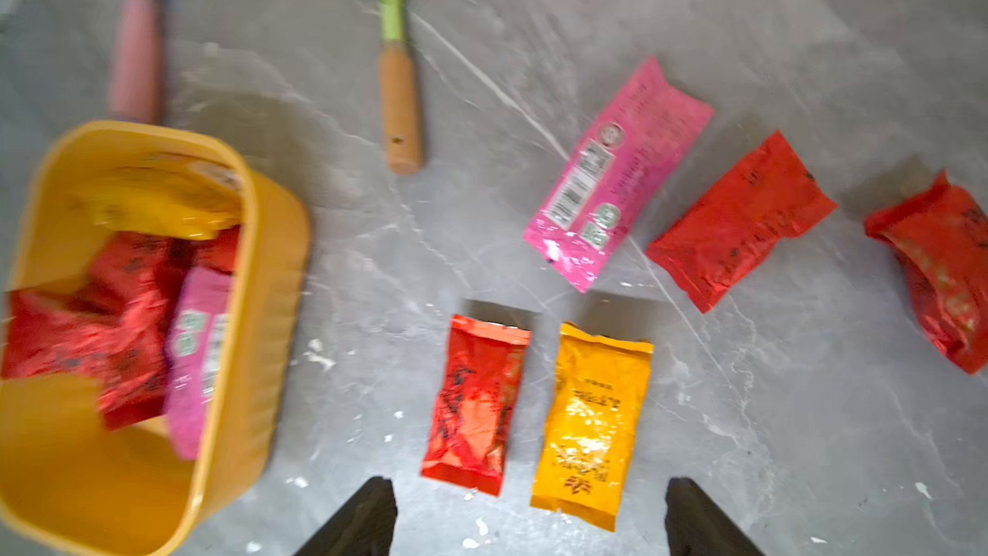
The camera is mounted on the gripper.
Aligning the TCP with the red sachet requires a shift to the left.
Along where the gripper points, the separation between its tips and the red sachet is 4.3 in.
